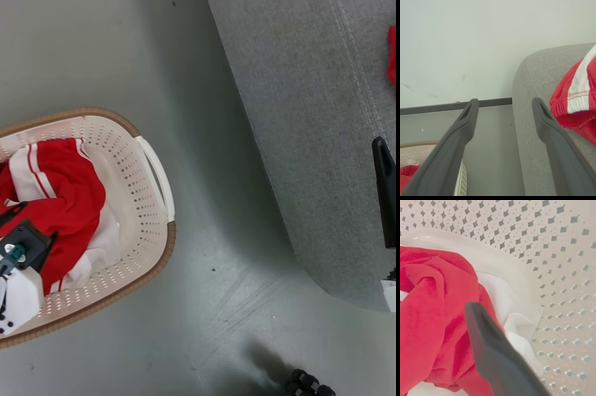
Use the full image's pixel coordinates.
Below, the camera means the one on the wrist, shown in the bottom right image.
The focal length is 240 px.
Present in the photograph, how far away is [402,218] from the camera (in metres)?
0.23

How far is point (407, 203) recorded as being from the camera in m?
0.21

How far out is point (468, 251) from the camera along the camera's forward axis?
0.864 feet

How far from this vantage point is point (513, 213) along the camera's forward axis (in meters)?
0.21

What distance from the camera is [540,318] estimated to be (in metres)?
0.24

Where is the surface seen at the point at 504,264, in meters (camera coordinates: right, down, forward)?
(0.007, -0.034, 0.259)

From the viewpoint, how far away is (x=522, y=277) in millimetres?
254

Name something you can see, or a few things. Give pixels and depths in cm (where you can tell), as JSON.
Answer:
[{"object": "basket", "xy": [482, 202], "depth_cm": 20.6}, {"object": "clothing", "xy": [427, 325]}]

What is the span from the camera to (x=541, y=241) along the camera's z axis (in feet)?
0.71

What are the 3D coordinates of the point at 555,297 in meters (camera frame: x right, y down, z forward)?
(0.047, -0.001, 0.229)

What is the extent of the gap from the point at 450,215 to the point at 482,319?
0.16 metres

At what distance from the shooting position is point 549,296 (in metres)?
0.23
